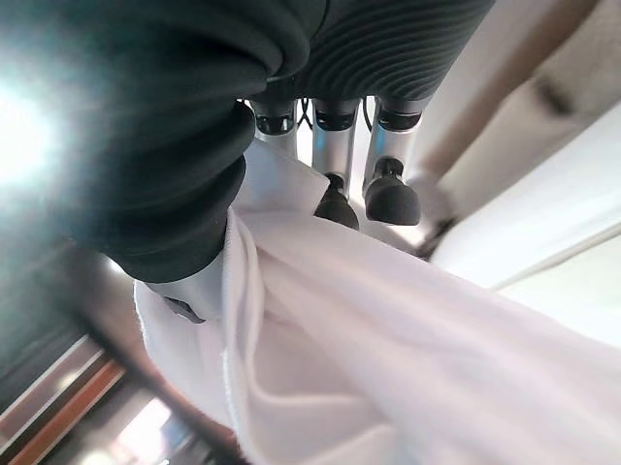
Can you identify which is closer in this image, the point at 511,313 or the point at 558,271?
the point at 511,313

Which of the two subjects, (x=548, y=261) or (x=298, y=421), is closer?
(x=298, y=421)

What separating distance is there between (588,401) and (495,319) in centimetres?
5.8

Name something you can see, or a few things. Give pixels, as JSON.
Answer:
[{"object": "cloth", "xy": [389, 369]}]

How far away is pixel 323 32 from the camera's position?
2.74 inches

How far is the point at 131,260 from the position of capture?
2.46 inches

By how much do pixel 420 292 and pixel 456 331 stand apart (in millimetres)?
15

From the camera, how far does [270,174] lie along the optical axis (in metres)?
0.110

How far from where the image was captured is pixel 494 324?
0.092 metres

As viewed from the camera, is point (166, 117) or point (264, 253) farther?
point (264, 253)

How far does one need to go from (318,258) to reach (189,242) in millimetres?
42

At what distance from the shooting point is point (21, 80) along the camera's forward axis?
3.8cm

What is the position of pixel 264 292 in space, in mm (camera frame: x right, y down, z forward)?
(-8, 13, 87)

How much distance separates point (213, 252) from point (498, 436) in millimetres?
86

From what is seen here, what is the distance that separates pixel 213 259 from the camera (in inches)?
2.91

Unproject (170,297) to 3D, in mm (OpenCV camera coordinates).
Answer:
(-33, 14, 82)

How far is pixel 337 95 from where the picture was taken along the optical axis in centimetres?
9.3

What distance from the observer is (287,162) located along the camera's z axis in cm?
11.2
